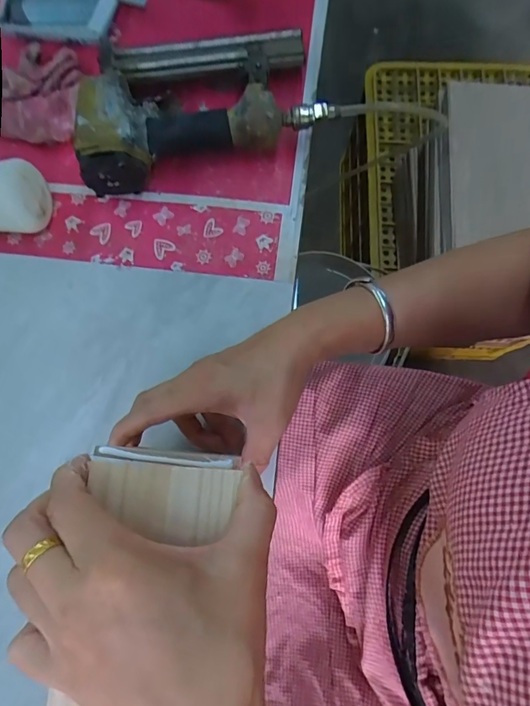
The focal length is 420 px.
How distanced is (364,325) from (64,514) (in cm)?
22.5

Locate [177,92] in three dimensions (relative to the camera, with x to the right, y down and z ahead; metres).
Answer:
(-0.094, -0.280, 0.452)

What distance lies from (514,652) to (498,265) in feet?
0.804

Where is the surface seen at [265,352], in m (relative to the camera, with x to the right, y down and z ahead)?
(0.001, -0.001, 0.301)

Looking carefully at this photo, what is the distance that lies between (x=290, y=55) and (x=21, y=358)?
0.402 m

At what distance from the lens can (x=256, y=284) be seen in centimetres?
40.3

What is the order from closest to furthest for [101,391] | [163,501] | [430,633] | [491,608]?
[491,608]
[163,501]
[430,633]
[101,391]

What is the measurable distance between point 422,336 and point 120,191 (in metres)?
0.321

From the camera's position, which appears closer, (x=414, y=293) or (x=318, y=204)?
(x=414, y=293)

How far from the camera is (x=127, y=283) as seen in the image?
1.326ft

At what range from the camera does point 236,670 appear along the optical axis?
16.7cm

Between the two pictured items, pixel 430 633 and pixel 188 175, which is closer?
pixel 430 633

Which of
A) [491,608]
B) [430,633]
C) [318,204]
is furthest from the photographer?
[318,204]

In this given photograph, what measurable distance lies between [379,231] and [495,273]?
1.838 ft

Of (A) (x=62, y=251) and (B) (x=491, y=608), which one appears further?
(A) (x=62, y=251)

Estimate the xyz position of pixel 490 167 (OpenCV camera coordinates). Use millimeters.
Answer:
(377, -309, 701)

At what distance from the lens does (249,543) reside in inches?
7.96

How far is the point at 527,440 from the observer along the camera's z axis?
204 mm

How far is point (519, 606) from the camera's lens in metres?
0.175

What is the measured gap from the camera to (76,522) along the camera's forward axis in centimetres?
19.1

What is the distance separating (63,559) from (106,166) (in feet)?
1.109

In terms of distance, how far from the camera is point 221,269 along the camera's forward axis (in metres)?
0.415

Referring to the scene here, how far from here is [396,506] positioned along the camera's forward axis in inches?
15.33
